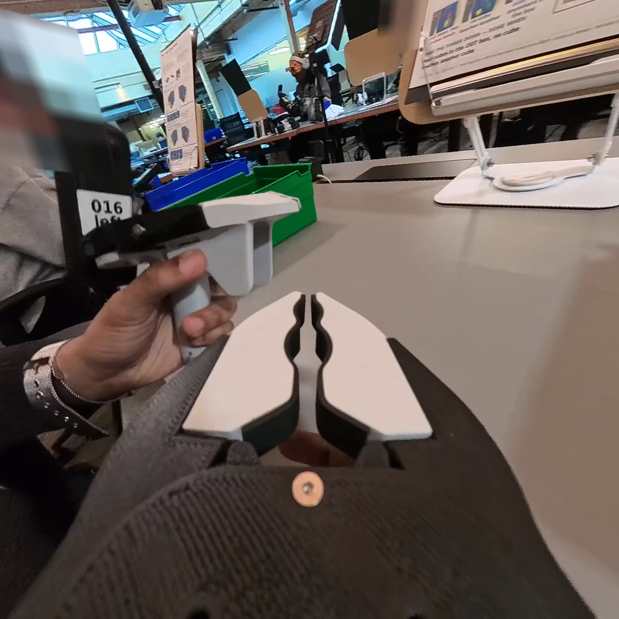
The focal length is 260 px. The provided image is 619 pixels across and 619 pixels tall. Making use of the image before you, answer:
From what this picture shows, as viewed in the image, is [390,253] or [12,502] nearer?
[12,502]

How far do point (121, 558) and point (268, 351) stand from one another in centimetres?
5.6

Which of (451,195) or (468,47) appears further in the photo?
(451,195)

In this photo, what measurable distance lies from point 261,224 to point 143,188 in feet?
3.328

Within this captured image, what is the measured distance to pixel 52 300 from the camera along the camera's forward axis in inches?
29.56

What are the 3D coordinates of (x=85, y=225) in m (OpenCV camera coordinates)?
(-0.159, -0.060, 0.185)

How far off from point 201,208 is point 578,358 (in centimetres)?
27.8

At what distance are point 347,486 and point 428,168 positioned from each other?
0.686m

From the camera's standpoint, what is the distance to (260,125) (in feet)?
8.405

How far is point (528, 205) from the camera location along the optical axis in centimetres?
35.2

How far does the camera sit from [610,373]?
0.176m

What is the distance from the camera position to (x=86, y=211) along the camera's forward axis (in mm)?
183

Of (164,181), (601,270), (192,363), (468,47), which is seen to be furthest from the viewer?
(164,181)

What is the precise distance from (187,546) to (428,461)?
50mm

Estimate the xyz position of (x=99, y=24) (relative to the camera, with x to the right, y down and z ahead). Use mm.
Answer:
(-3657, -4973, 4529)

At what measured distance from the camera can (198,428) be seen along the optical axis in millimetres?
65

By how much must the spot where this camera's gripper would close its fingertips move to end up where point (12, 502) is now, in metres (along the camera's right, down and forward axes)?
(-0.210, 0.143, 0.038)

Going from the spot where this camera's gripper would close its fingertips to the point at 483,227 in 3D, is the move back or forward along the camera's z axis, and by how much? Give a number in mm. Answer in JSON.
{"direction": "forward", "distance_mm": 204}

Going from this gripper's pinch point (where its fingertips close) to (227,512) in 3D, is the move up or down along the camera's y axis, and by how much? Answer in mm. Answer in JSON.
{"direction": "down", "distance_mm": 44}

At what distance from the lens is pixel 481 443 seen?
63mm

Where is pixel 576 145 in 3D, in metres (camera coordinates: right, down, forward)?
(0.471, -0.290, 0.458)

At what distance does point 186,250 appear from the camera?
16.8 cm

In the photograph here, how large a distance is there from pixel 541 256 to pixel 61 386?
0.449 metres

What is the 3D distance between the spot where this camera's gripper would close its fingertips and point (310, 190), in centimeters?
39.8

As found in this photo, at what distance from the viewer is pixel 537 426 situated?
0.541 feet

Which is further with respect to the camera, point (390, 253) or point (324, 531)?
point (390, 253)

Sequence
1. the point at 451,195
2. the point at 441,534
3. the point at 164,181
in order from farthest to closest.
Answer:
the point at 164,181 → the point at 451,195 → the point at 441,534
